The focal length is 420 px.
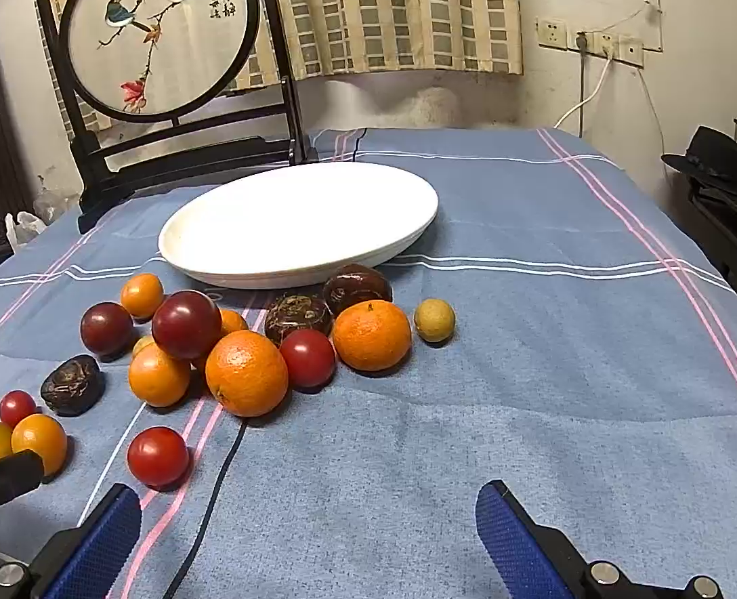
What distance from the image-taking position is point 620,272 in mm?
304

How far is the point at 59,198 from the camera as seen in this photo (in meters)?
1.343

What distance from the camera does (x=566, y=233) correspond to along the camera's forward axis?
14.43 inches

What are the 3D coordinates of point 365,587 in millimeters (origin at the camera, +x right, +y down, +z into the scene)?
(2, 111, 135)

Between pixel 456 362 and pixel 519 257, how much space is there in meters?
0.143

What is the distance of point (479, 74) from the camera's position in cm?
105.1

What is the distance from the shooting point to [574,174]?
495 millimetres

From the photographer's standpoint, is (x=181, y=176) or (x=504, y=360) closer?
(x=504, y=360)

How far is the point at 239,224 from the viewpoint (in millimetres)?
422

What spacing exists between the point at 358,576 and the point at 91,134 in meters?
0.714

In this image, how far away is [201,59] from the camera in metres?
0.472

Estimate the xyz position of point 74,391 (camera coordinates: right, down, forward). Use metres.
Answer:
(-0.191, 0.054, 0.218)

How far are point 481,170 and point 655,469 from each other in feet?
1.450

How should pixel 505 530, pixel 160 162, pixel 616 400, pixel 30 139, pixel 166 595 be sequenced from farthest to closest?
pixel 30 139, pixel 160 162, pixel 616 400, pixel 166 595, pixel 505 530

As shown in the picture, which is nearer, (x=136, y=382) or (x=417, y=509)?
(x=417, y=509)

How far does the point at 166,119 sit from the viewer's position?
0.514 m

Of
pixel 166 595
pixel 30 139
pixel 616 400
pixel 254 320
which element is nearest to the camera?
pixel 166 595

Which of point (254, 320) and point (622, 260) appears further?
point (622, 260)

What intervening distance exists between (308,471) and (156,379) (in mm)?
104

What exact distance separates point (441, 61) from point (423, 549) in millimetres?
1040

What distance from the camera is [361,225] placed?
0.394 m

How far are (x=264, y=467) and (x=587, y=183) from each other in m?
0.491

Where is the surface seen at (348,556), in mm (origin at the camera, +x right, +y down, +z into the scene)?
(-6, 104, 147)
